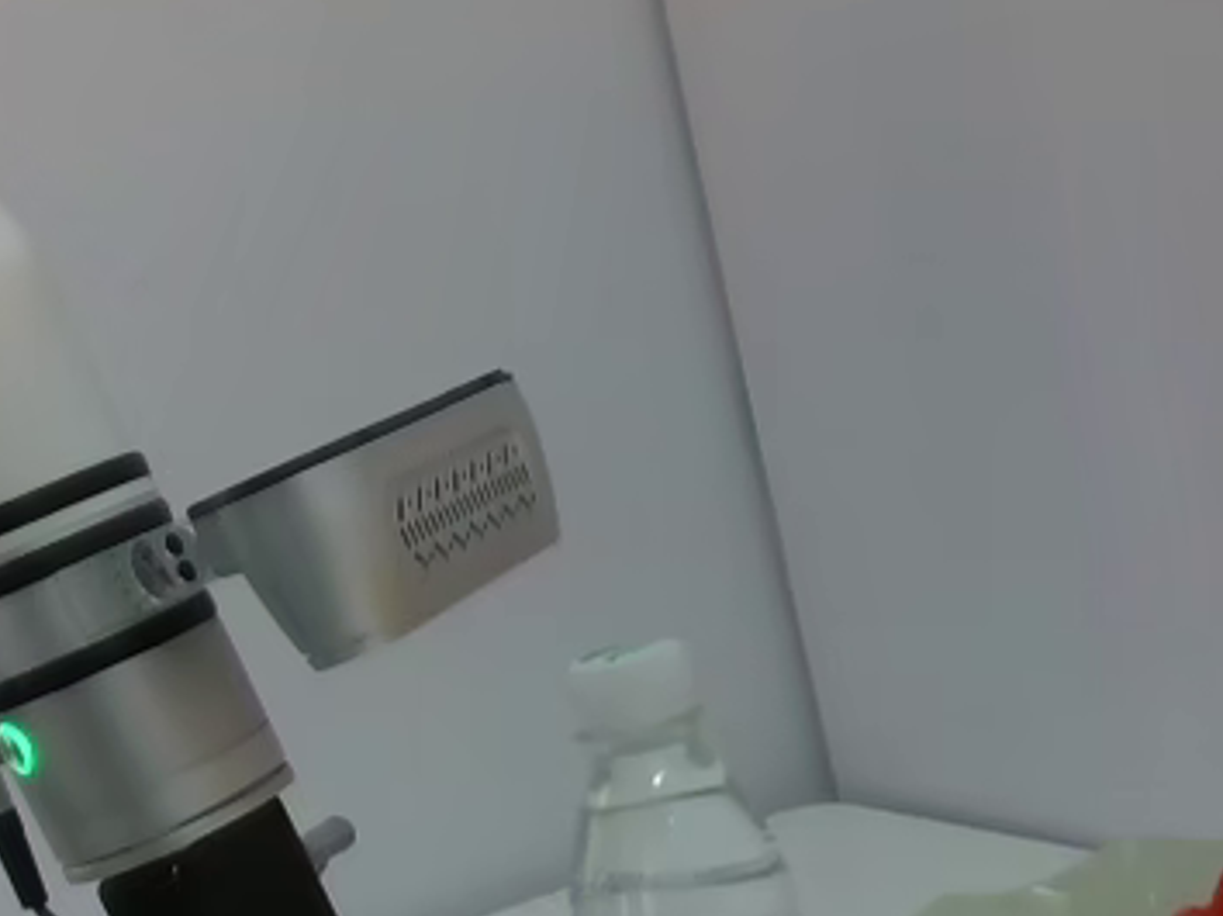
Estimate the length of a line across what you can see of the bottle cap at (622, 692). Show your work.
Physical size ≈ 3.0 cm
Edge pixels: (576, 704), (693, 675)
Size in the image = sqrt((693 - 576)^2 + (704 - 675)^2) = 121 px
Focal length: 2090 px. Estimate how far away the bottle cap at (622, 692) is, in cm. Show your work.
Depth = focal length * physical size / size in the image = 2090 * 3.0 / 121 = 51.8 cm
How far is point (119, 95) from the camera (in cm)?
90.8
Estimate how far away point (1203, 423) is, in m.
0.752
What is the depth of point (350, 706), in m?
0.984
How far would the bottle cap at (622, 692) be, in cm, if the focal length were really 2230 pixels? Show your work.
Depth = focal length * physical size / size in the image = 2230 * 3.0 / 121 = 55.3 cm
